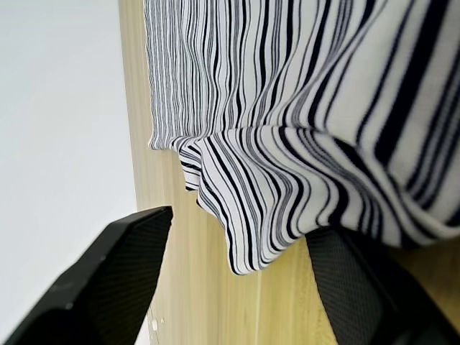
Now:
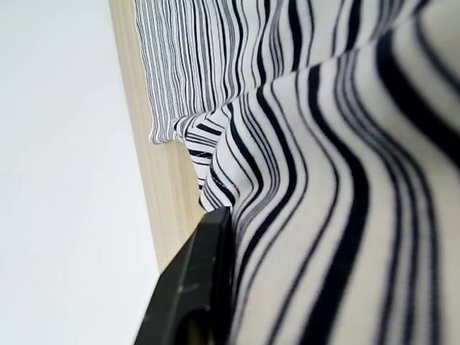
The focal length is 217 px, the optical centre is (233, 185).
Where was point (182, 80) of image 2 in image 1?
[181, 106]
